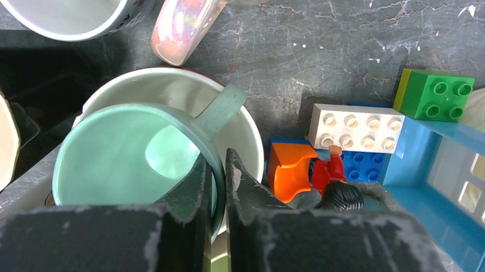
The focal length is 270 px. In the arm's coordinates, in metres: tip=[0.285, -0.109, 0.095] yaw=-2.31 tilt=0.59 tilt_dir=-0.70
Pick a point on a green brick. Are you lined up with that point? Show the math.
Green brick: pixel (437, 91)
Going straight down, the gripper lands at: (222, 114)
Offset right in the image ~ 0.146 m
Offset up in the image ~ 0.027 m
Image right, in the arm's axes = (cos(yaw), sin(yaw)) = (cos(-2.31), sin(-2.31)) = (-0.674, -0.739)
Image up, in the arm's axes = (-sin(yaw), cos(yaw)) = (0.739, -0.674)
Move = offset right * image right + offset up * image up = 0.146 * (-0.674, -0.739) + 0.027 * (0.739, -0.674) = (-0.078, -0.126) m
Target = tip + move = (0.285, -0.109) + (-0.078, -0.126) = (0.207, -0.235) m
Distance to move = sqrt((-0.078)**2 + (-0.126)**2) = 0.148 m
Lined up (within 0.02 m)? 0.148 >= 0.02, so no
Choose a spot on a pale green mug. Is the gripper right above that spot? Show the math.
Pale green mug: pixel (131, 149)
Going straight down, the gripper lands at: (222, 114)
Offset right in the image ~ -0.056 m
Offset up in the image ~ -0.005 m
Image right, in the arm's axes = (cos(yaw), sin(yaw)) = (cos(-2.31), sin(-2.31)) = (-0.674, -0.739)
Image up, in the arm's axes = (-sin(yaw), cos(yaw)) = (0.739, -0.674)
Move = offset right * image right + offset up * image up = -0.056 * (-0.674, -0.739) + (-0.005) * (0.739, -0.674) = (0.034, 0.045) m
Target = tip + move = (0.285, -0.109) + (0.034, 0.045) = (0.319, -0.064) m
Distance to move = sqrt(0.034**2 + 0.045**2) = 0.056 m
Lined up (within 0.02 m)? 0.056 >= 0.02, so no
